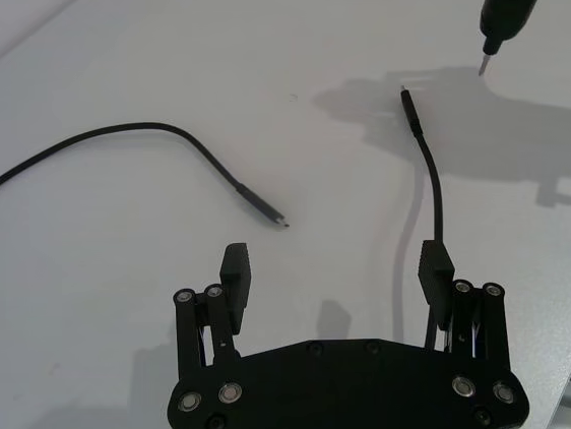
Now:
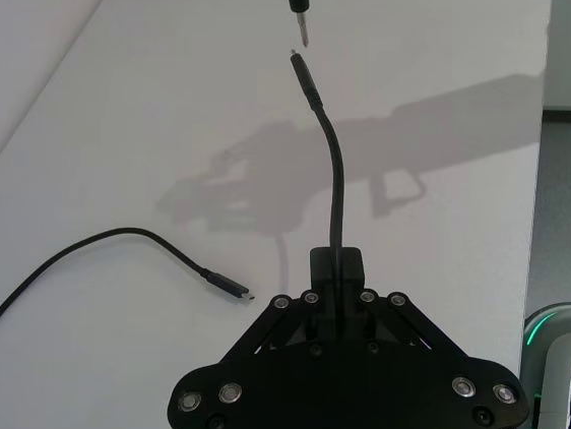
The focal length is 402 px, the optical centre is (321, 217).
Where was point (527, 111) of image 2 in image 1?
out of view
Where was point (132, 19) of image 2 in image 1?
out of view
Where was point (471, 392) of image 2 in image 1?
on the gripper
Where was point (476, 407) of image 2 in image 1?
on the gripper
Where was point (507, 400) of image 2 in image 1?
on the gripper
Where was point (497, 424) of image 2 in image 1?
on the gripper
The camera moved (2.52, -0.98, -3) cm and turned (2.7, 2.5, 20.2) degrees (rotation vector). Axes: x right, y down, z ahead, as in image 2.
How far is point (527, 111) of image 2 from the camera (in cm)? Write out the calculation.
In image 1: out of view, so can't triangulate
Depth ≈ 33.3 cm
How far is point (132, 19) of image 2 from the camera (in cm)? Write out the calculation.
In image 1: out of view, so can't triangulate
Depth ≈ 47.4 cm
